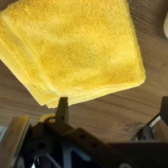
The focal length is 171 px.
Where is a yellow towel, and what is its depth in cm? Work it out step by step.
Pixel: (77, 44)
Opposite edges: (3, 62), (135, 30)
Size in pixels = sqrt((135 - 3)**2 + (62 - 30)**2) = 136 px
Actual size ~ 16.4 cm
Depth = focal length * actual size / size in pixels = 171 * 16.4 / 136 = 20.6 cm
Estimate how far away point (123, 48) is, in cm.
20.6
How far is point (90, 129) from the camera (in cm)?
33.9
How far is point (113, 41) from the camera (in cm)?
20.5
